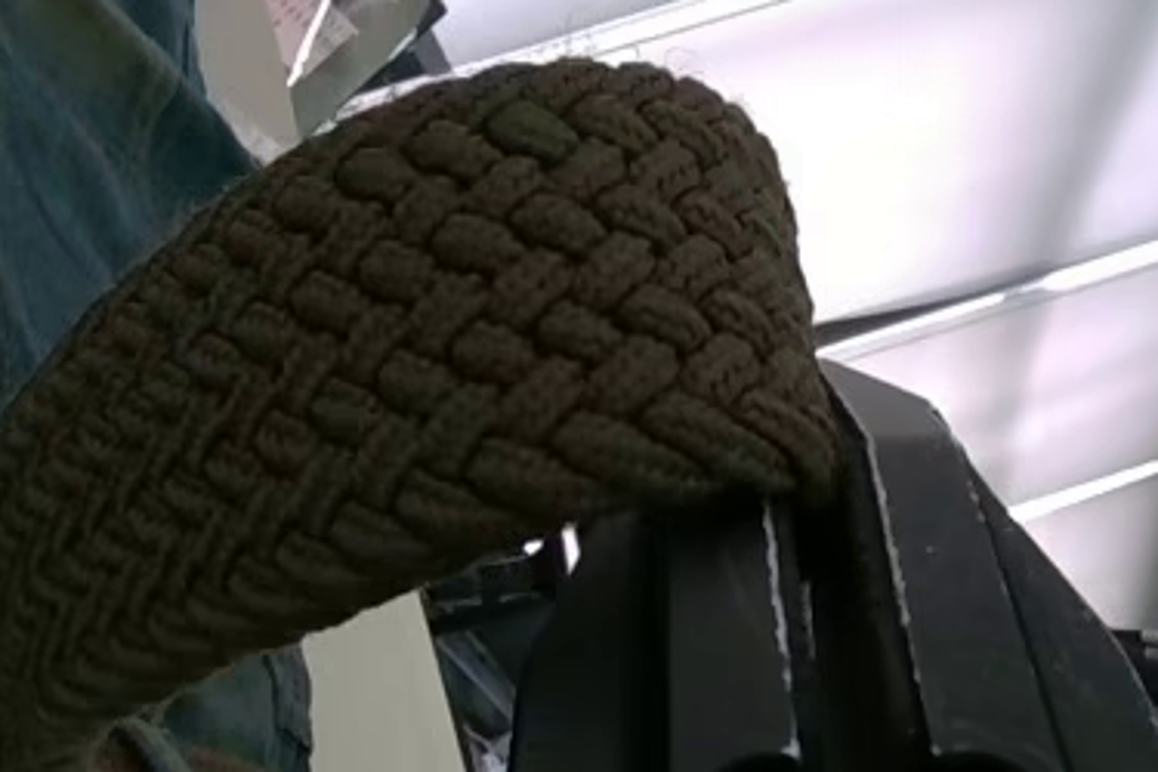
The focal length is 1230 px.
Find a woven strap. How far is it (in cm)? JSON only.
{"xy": [504, 310], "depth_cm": 7.3}
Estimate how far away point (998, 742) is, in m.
0.060
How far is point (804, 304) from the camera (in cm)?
8.5
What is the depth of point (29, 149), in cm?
32.4
